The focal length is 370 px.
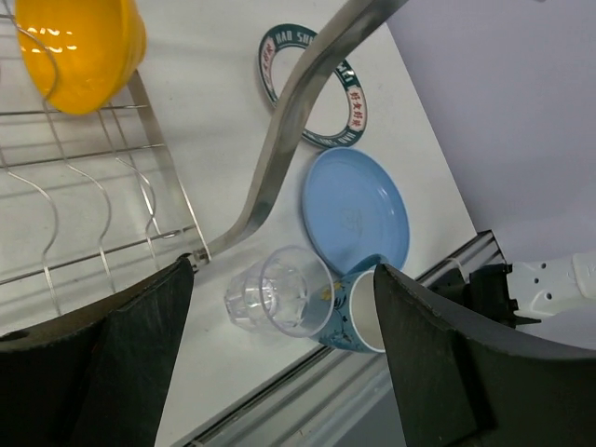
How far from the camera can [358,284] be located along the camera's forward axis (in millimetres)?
389

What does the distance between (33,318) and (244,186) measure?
0.242 m

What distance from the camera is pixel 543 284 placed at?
0.425 m

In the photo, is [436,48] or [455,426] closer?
[455,426]

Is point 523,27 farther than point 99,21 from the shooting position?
Yes

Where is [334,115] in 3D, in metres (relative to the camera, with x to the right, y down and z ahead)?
(0.059, -0.169, 0.559)

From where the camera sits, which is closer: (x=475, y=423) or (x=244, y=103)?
(x=475, y=423)

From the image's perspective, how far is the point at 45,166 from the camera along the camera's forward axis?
0.317m

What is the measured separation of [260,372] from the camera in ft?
1.258

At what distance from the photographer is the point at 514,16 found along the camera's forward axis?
2.093ft

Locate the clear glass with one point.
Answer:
(277, 300)

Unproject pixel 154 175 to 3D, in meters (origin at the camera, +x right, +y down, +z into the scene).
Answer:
(-0.147, -0.052, 0.374)

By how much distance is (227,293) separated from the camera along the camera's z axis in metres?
0.385

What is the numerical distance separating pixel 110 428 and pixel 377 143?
0.594 meters

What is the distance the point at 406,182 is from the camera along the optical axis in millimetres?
639

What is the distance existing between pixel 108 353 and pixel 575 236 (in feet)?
2.642

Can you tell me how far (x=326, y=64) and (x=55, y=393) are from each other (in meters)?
0.164

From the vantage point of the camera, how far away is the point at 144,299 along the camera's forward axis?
104 mm
